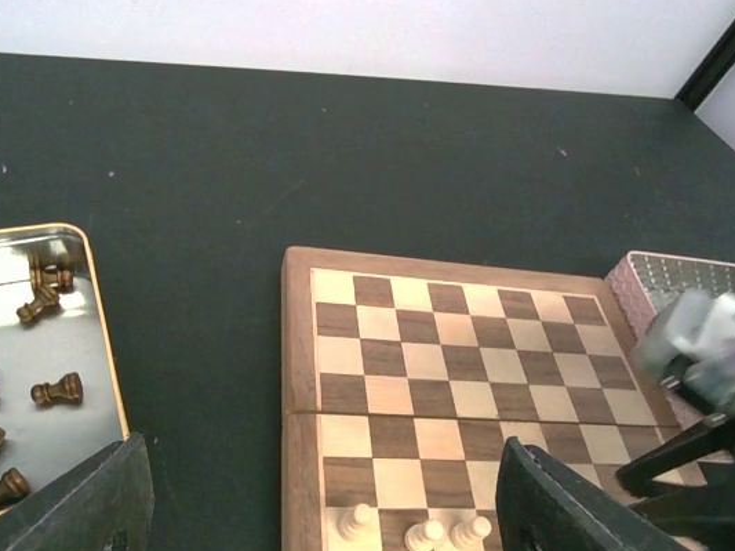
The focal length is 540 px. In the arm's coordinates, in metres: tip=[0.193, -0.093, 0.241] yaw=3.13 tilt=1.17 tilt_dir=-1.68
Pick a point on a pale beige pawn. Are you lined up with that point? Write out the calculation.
Pale beige pawn: at (424, 536)
Going straight down, the gripper lands: below the picture
Error right in the picture ~ 0.094 m
Error up in the picture ~ 0.050 m
Picture right, in the arm's axes = (cos(yaw), sin(yaw)) = (cos(3.13), sin(3.13)) = (-1.000, 0.012)
Picture up, in the arm's axes = (-sin(yaw), cos(yaw)) = (-0.012, -1.000)
Move = error right * picture right + error up * picture up = 0.094 * (-1.000, 0.012) + 0.050 * (-0.012, -1.000) = (-0.095, -0.049) m
New position = tip + move = (0.193, -0.093) + (-0.095, -0.049) = (0.098, -0.142) m
Distance to move = sqrt((-0.095)**2 + (-0.049)**2) = 0.107 m
Lined up (within 0.02 m)? 0.107 >= 0.02, so no
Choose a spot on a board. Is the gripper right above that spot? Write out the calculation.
Board: at (418, 363)
Going straight down, the gripper lands: below the picture
Error right in the picture ~ 0.111 m
Error up in the picture ~ 0.171 m
Picture right, in the arm's axes = (cos(yaw), sin(yaw)) = (cos(3.13), sin(3.13)) = (-1.000, 0.012)
Picture up, in the arm's axes = (-sin(yaw), cos(yaw)) = (-0.012, -1.000)
Move = error right * picture right + error up * picture up = 0.111 * (-1.000, 0.012) + 0.171 * (-0.012, -1.000) = (-0.113, -0.170) m
New position = tip + move = (0.193, -0.093) + (-0.113, -0.170) = (0.080, -0.263) m
Distance to move = sqrt((-0.113)**2 + (-0.170)**2) = 0.204 m
Lined up (within 0.02 m)? 0.204 >= 0.02, so no
